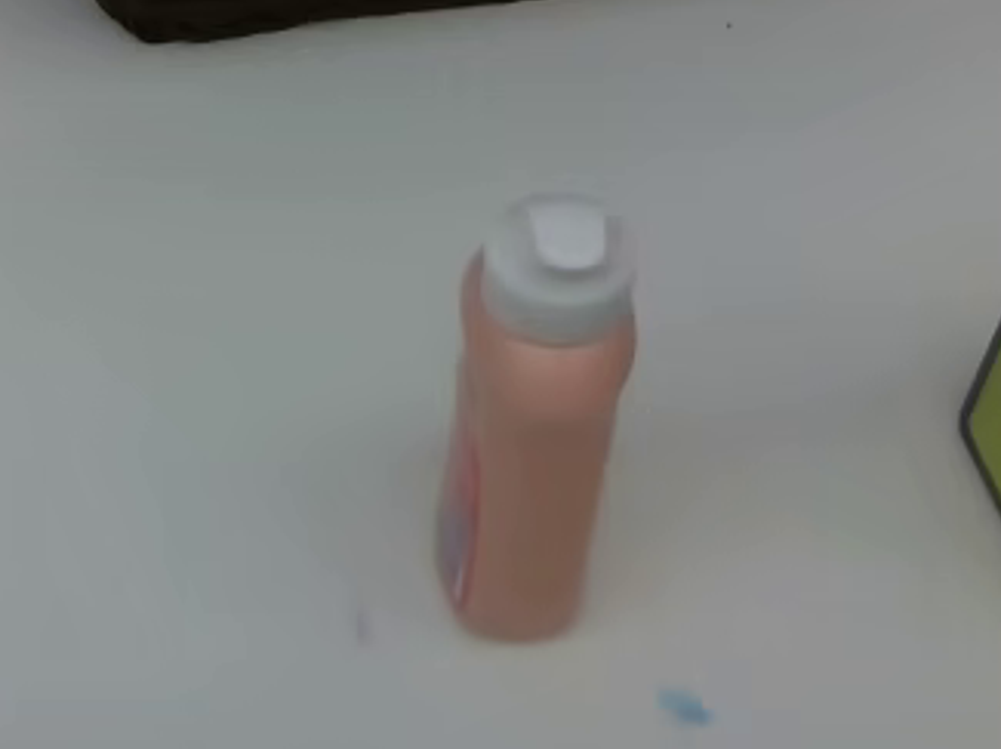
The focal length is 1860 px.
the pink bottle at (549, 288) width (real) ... 3 centimetres
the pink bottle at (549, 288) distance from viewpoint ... 34 centimetres
